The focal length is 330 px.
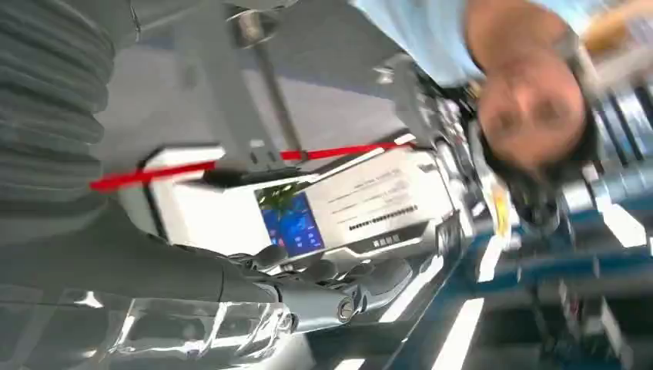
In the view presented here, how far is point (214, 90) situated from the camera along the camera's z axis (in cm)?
133.4

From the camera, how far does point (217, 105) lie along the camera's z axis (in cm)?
132.6

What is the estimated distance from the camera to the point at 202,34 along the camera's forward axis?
4.366 feet

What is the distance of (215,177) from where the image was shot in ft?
4.397

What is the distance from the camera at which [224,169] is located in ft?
4.392
